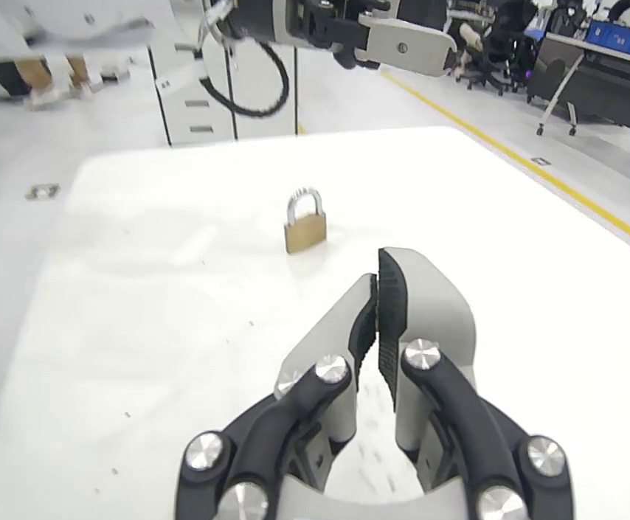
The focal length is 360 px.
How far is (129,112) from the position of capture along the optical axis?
296.2 centimetres

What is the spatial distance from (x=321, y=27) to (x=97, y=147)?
2694 millimetres

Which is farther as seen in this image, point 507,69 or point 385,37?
point 507,69

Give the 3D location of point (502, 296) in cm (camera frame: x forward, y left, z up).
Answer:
(30.3, -17.6, -3.2)

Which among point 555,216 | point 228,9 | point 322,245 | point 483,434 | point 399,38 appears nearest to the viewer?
point 483,434

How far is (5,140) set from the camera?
2609 mm

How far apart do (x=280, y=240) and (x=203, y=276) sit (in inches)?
3.36

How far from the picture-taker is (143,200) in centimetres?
44.0

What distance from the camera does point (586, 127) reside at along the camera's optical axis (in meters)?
3.17

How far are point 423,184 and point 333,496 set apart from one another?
1.301 ft

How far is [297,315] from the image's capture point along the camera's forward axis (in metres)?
0.29

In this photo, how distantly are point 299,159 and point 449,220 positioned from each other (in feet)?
0.80

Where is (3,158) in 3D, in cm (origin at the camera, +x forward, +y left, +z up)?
(236.3, 197.6, 64.8)

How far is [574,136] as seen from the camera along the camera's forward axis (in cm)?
295.9

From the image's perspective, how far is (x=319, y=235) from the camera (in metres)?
0.36

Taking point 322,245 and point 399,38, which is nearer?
point 399,38

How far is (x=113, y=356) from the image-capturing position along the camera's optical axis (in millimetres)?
273

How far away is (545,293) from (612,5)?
4776 millimetres

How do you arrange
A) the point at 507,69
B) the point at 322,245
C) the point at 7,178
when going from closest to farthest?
the point at 322,245, the point at 7,178, the point at 507,69

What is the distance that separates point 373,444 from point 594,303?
9.98 inches

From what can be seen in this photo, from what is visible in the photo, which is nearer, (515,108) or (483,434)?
(483,434)

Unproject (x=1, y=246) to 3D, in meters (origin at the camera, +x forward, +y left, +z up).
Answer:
(1.641, 1.379, 0.060)

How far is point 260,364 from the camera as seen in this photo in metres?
0.26
